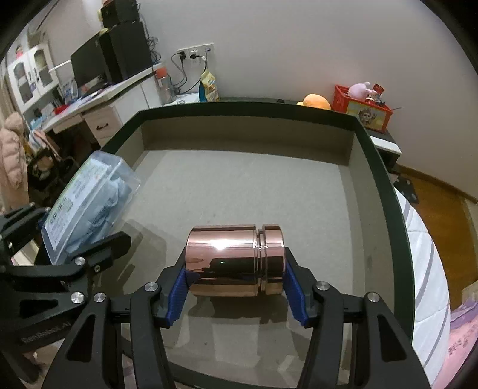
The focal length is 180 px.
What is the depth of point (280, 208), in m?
0.160
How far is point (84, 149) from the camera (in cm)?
155.0
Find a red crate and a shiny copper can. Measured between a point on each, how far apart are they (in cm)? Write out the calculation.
Red crate: pixel (374, 116), depth ≈ 70.3 cm
Shiny copper can: pixel (238, 261), depth ≈ 9.0 cm
Difference across the image ≈ 91.0 cm
Depth difference = 70.3 − 9.0 = 61.3 cm
Distance = √(difference across the image² + depth difference²) = √(91.0² + 61.3²) = 109.7 cm
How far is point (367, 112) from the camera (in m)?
0.703
